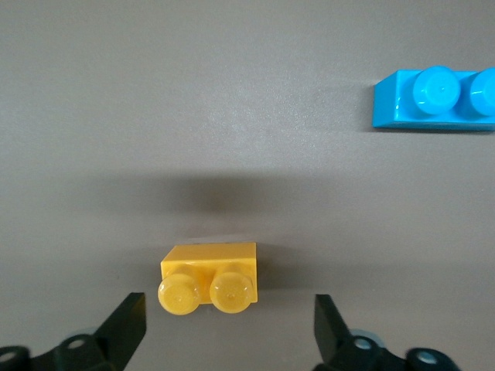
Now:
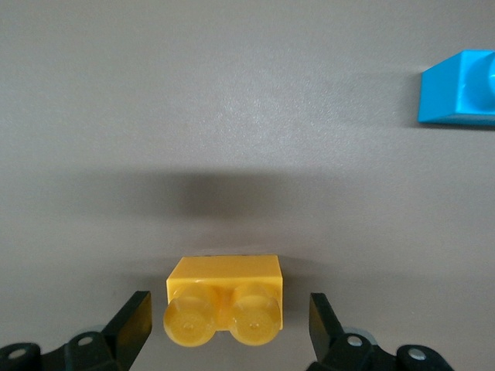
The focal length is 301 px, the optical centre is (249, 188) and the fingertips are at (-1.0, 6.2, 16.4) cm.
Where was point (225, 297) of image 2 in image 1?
[210, 275]
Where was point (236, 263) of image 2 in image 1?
[220, 249]
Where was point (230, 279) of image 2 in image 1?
[214, 261]
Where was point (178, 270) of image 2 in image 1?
[171, 255]
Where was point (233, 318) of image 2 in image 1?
[214, 291]
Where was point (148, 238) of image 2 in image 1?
[145, 229]
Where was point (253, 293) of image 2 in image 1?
[230, 271]
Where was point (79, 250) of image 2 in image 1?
[87, 241]
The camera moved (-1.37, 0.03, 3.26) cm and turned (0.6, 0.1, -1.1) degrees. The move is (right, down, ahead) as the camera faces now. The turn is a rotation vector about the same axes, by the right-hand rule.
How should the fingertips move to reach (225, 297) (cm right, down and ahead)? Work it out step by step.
Match in image 1: (210, 275)
Lens distortion: small
Without the rotation = (210, 275) rotated by (-0.6, -0.1, 1.1) degrees = (208, 278)
Parallax in y = 278 - 297 = -19 px
Pixels from centre = 278 - 188 = 90 px
Depth = (focal length · move down - pixels from centre · move ahead) / parallax = (301 · 0.03 - 90 · 3.26) / (-19) = (9.03 - 293.4) / (-19) = -284.37 / (-19) = 15.0 cm
Right of the camera = (x - centre x) · depth / focal length = (225 - 249) · 15.0 / 301 = -1.2 cm
Down from the camera = (y - centre y) · depth / focal length = (297 - 188) · 15.0 / 301 = 5.4 cm
Offset = (right, down, depth) - fingertips = (-1.2, 5.4, 15.0) - (-1.0, 6.2, 16.4) = (-0.2, -0.8, -1.4) cm
Between the fingers? yes
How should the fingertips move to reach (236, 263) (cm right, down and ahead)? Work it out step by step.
Match in image 1: (220, 249)
Lens distortion: small
Without the rotation = (220, 249) rotated by (-0.6, -0.1, 1.1) degrees = (218, 252)
Parallax in x = 218 - 236 = -18 px
Pixels from centre = 218 - 249 = -31 px
Depth = (focal length · move right - pixels from centre · move ahead) / parallax = (301 · (-1.37) - (-31) · 3.26) / (-18) = (-412.37 - (-101.06)) / (-18) = -311.31 / (-18) = 17.3 cm
Right of the camera = (x - centre x) · depth / focal length = (236 - 249) · 17.3 / 301 = -0.7 cm
Down from the camera = (y - centre y) · depth / focal length = (263 - 188) · 17.3 / 301 = 4.3 cm
Offset = (right, down, depth) - fingertips = (-0.7, 4.3, 17.3) - (-1.0, 6.2, 16.4) = (0.3, -1.9, 0.9) cm
Between the fingers? no
